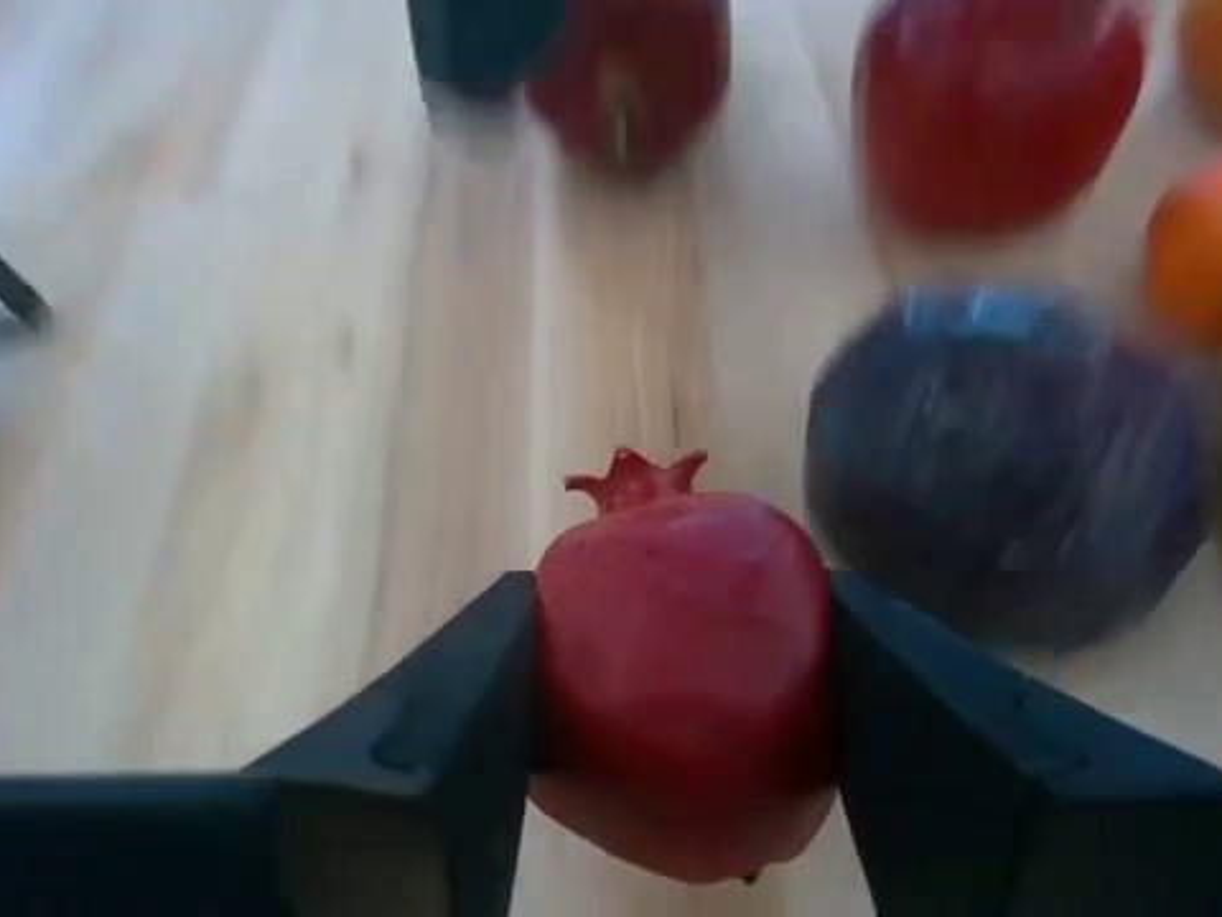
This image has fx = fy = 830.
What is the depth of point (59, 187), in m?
0.290
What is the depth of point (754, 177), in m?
0.237
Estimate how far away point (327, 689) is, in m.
0.167
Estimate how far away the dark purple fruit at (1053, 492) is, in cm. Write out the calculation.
Physical size ≈ 6.3 cm
Edges: (831, 359), (1180, 569)
Apparent size = √((1180 − 831)² + (569 − 359)²) = 407 px
Distance from the camera = focal length × physical size / apparent size = 830 × 6.3 / 407 = 12.8 cm
